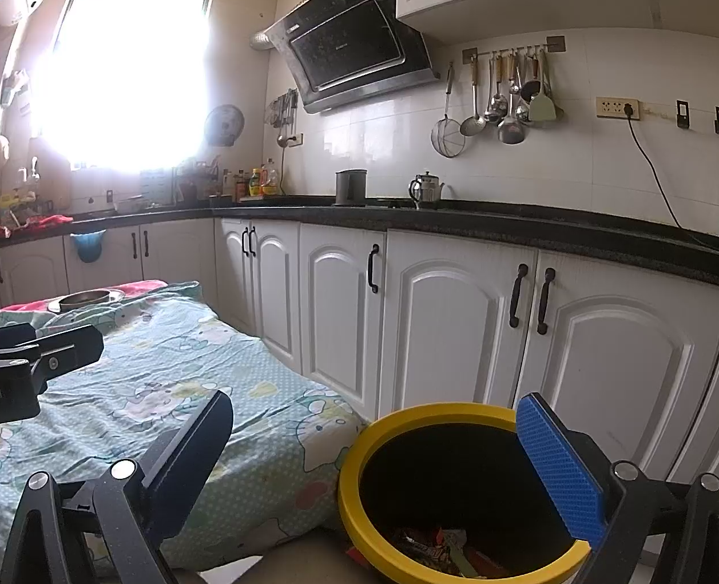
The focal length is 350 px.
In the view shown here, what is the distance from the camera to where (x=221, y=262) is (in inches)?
68.34

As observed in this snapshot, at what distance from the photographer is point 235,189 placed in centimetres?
217.8

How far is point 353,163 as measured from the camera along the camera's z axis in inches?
67.60

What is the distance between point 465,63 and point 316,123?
3.278 feet

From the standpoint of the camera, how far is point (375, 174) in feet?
5.30

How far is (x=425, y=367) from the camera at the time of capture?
33.34 inches

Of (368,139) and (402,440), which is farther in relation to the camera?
(368,139)

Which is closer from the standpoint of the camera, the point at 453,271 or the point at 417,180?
the point at 453,271

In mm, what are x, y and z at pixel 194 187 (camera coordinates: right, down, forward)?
(-1070, -678, 2026)

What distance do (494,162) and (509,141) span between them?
0.10 metres

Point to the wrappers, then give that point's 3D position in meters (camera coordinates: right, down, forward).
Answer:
(435, 547), at (0.090, 0.314, 0.340)

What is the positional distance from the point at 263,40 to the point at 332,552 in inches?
109.90

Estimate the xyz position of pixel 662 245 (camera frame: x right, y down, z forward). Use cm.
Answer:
(48.1, -7.9, 40.2)

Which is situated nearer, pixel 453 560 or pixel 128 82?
pixel 453 560

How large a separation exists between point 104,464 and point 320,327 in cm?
95.4

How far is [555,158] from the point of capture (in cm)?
99.7

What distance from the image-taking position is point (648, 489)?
1.89 inches

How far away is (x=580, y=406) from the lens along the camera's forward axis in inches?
22.00
